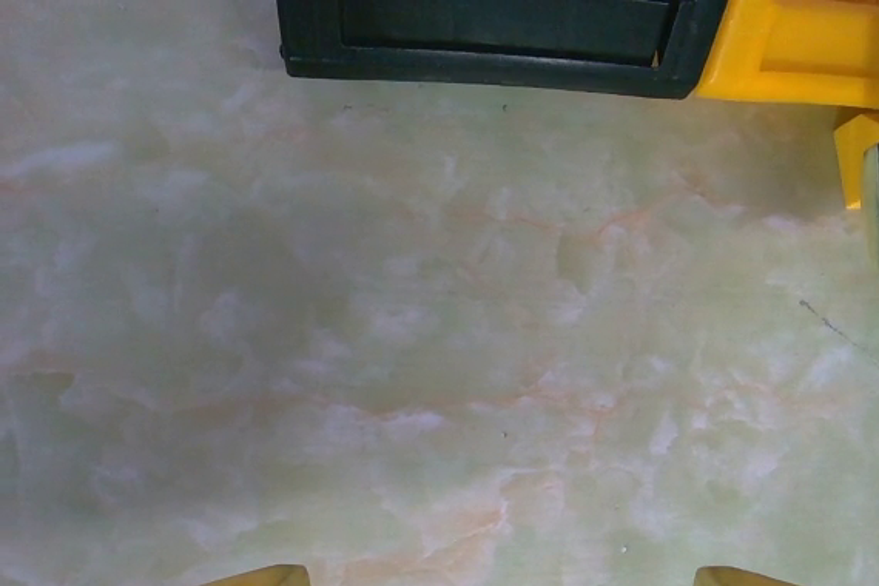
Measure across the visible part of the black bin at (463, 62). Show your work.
True size ≈ 11.9 cm
Edges: (279, 49), (708, 49)
Size in pixels = 708 − 279 = 429 px
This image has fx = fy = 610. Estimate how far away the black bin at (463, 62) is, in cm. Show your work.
Depth = focal length × true size ÷ size in pixels = 610 × 11.9 ÷ 429 = 16.9 cm
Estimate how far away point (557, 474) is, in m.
0.193
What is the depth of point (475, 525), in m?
0.186
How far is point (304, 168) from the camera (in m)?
0.185
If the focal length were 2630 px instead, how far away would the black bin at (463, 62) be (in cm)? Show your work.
Depth = focal length × true size ÷ size in pixels = 2630 × 11.9 ÷ 429 = 73.0 cm
